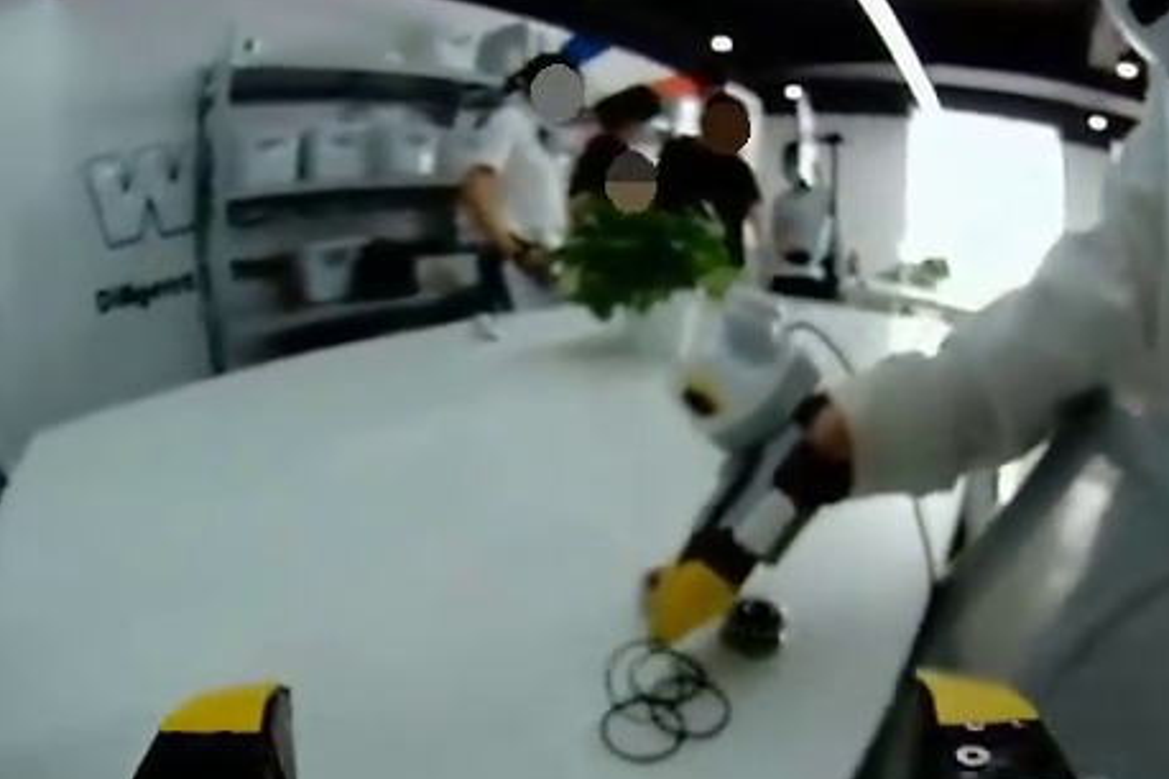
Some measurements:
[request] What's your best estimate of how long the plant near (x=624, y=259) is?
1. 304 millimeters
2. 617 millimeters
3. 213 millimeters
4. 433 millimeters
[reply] 1.
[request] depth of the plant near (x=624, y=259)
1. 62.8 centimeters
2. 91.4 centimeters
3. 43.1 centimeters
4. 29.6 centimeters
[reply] 2.
